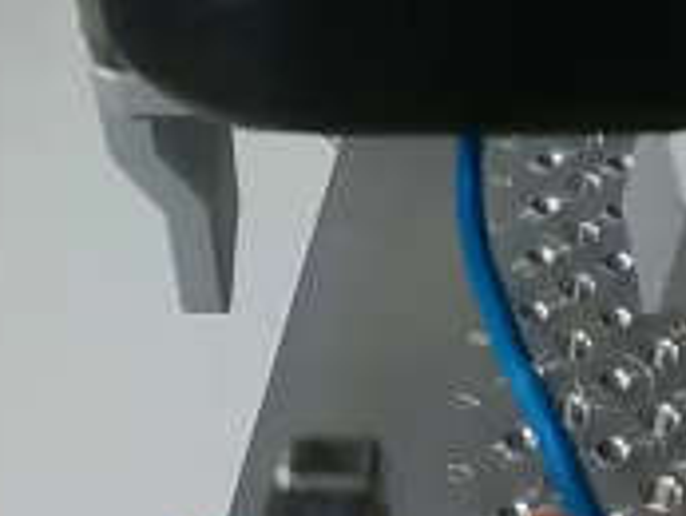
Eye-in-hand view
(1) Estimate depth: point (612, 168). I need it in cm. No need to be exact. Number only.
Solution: 34
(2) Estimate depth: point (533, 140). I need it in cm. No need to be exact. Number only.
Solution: 35
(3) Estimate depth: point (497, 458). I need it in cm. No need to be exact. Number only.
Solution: 27
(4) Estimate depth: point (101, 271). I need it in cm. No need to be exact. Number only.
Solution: 134
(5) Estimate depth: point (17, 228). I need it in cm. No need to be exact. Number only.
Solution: 139
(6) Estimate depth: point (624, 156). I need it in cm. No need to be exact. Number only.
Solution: 34
